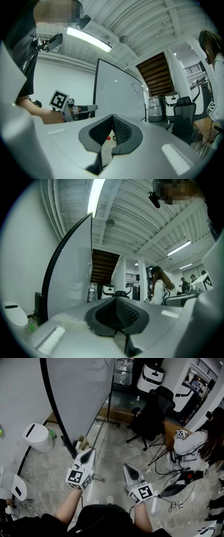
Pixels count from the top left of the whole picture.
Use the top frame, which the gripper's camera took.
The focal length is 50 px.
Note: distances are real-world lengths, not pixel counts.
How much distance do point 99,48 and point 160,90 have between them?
10.350 ft

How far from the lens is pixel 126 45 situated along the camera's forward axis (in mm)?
1198

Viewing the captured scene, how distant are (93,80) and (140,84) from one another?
73.15 inches

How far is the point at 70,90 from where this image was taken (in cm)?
158.7

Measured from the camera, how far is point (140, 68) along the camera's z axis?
210.8cm

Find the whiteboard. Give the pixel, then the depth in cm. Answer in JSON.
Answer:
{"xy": [119, 94], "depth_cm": 67.2}

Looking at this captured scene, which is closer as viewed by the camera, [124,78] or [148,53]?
[124,78]

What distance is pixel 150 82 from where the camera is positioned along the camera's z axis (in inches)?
88.84

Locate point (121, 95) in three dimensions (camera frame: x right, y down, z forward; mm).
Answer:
(130, 91, 704)

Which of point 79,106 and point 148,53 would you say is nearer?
point 79,106

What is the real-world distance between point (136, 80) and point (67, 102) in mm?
1225

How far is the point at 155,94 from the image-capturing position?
2408 mm

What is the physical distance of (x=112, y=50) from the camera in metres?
1.567

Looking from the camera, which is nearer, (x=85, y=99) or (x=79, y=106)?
(x=79, y=106)

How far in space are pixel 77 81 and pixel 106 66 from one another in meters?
1.715

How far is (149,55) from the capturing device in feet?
4.399

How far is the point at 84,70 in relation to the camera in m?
2.073

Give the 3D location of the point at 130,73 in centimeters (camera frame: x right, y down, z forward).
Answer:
(96.7, -79.4, 259.6)
